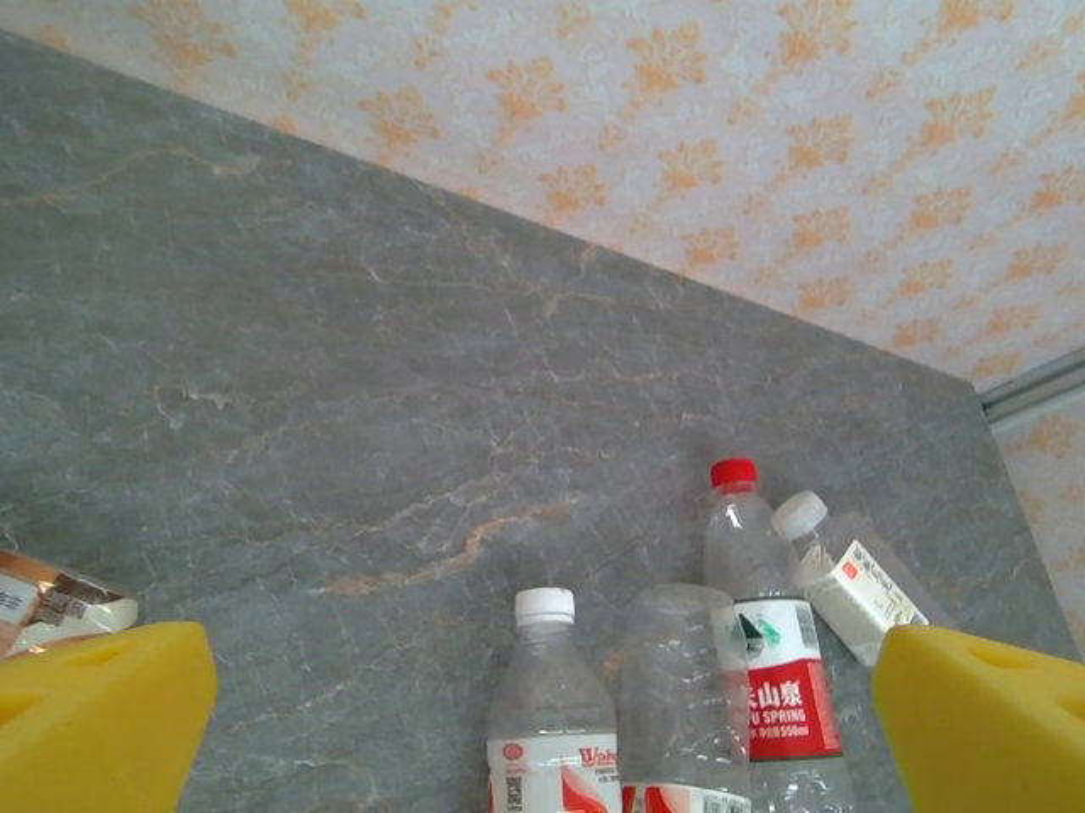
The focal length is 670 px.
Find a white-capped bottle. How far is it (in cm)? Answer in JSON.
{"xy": [551, 729], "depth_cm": 30.9}
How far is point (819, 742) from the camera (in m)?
0.380
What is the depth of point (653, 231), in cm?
57.3
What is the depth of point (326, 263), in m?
0.435
